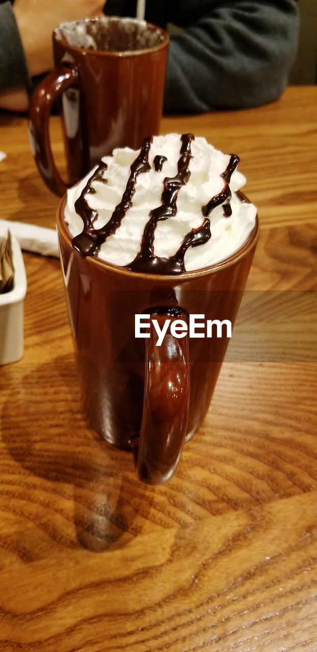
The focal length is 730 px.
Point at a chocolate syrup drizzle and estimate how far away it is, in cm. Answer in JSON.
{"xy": [156, 214], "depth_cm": 31.5}
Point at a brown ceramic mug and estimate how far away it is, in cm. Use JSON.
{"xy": [139, 369], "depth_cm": 33.7}
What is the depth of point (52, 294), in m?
0.490
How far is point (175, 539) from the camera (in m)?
0.350
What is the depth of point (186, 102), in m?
0.731
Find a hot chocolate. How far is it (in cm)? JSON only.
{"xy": [162, 207], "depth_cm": 31.8}
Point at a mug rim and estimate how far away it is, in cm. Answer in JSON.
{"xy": [162, 276], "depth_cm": 29.9}
